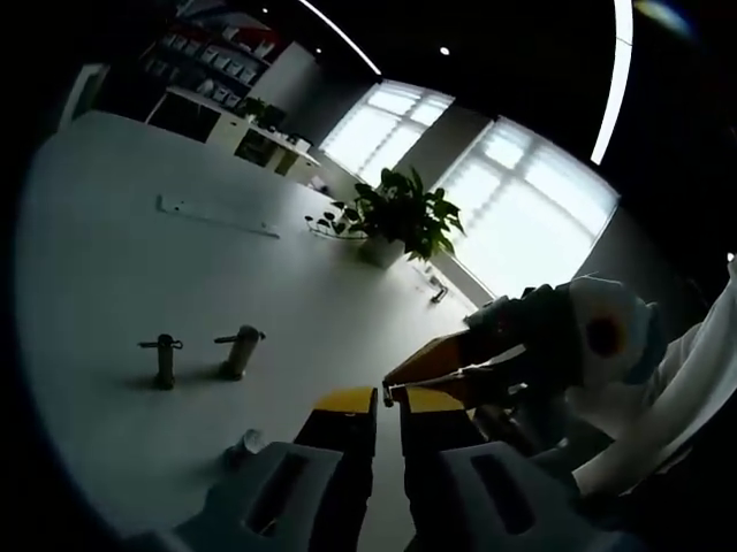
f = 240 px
Query: Tell me if the point at (323,328) is beyond 200 millimeters from the camera. Return a boolean.
Result: True
Query: Report the point-to-point distance between the point at (592,297) and the point at (538,266). Use mm. Leave out the unit.
Result: 2354
Query: How much extra distance from the camera does the point at (524,277) have compared with the point at (381,363)? Use mm. Leave out the unit.
Result: 1670
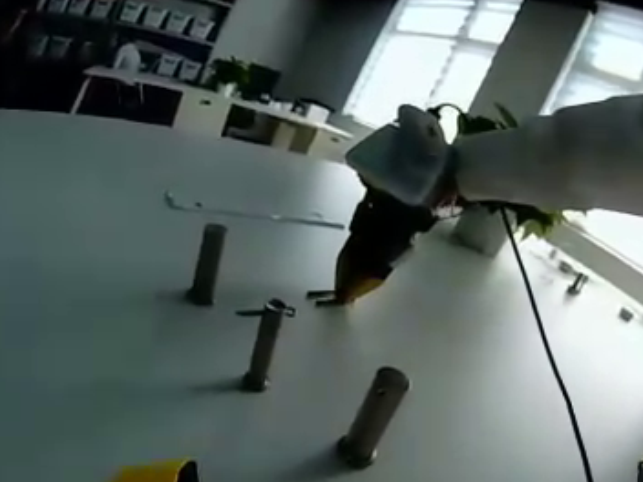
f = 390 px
Query: Tell me if the point at (327,136) is beyond 5000 millimeters from the camera. Return a boolean.
Result: False
Query: Report the point-to-point distance between the point at (539,479) and the point at (327,136). Use mm. Leave out the unit.
Result: 3429
